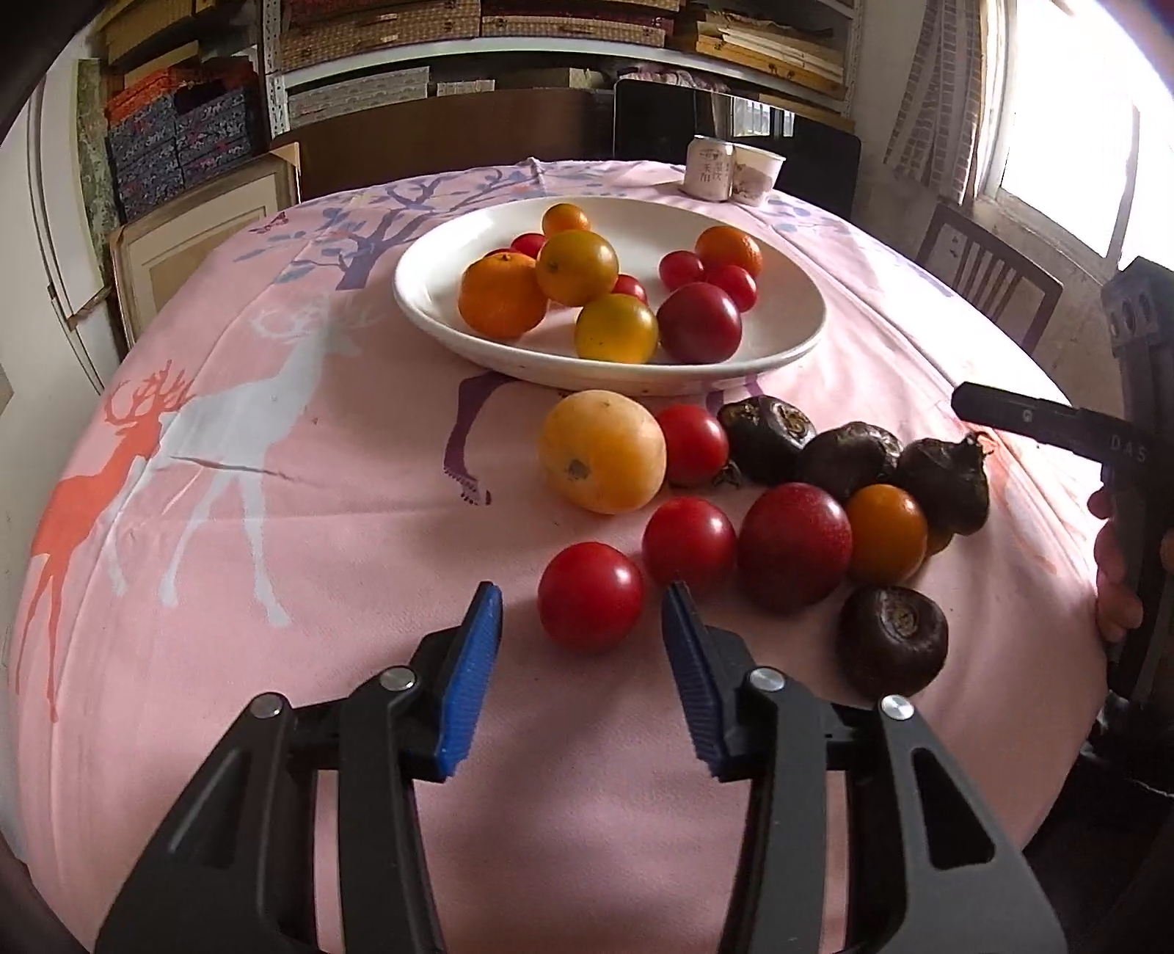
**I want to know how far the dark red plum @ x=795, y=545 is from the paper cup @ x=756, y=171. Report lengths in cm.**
About 58.4 centimeters

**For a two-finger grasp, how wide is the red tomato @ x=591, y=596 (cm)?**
About 2.9 centimeters

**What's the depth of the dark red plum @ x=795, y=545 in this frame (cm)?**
About 12.1 centimeters

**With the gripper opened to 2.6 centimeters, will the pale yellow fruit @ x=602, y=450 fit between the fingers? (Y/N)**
N

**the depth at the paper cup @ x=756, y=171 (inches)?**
About 18.4 inches

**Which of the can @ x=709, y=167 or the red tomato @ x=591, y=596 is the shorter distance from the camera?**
The red tomato

